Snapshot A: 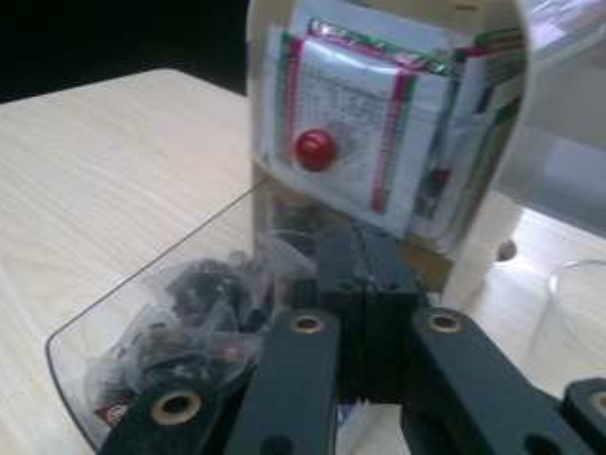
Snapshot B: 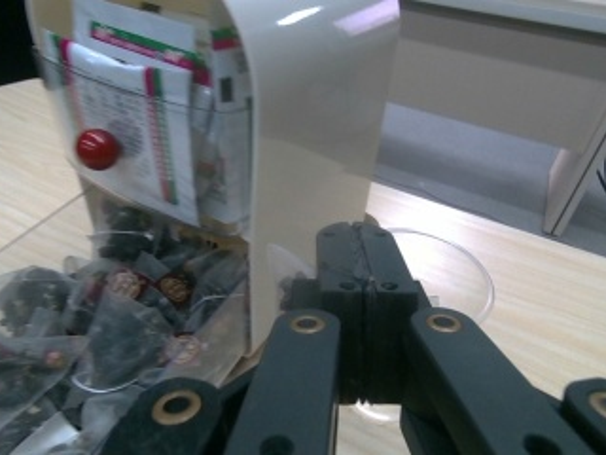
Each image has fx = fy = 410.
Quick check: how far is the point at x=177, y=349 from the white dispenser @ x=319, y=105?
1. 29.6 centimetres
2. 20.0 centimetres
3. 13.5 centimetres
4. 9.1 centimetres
3
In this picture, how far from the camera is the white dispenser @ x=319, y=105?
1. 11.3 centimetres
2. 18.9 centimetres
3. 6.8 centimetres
2
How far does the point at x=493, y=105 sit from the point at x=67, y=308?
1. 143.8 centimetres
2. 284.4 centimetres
1
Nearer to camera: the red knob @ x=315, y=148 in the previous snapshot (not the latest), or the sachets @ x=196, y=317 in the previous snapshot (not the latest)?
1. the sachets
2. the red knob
2
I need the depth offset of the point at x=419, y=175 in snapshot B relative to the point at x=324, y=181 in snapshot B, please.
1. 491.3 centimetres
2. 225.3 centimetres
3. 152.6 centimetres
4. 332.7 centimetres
3
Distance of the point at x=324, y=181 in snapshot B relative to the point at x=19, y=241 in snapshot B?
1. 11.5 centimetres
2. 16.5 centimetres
2
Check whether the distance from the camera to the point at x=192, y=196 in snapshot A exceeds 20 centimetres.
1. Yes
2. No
1
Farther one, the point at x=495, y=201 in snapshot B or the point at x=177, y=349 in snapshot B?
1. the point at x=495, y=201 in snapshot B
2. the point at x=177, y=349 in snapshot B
1
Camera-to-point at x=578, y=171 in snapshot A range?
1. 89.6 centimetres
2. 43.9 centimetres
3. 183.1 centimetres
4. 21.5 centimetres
3
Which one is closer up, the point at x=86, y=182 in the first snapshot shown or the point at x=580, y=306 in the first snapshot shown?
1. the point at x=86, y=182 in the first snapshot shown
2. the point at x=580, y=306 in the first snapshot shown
2
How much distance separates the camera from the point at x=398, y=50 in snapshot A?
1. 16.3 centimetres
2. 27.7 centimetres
1
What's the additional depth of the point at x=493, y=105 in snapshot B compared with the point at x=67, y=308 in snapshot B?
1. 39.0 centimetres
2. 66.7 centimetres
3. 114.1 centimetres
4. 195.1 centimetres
3
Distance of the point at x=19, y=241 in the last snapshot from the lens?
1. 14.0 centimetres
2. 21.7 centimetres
2
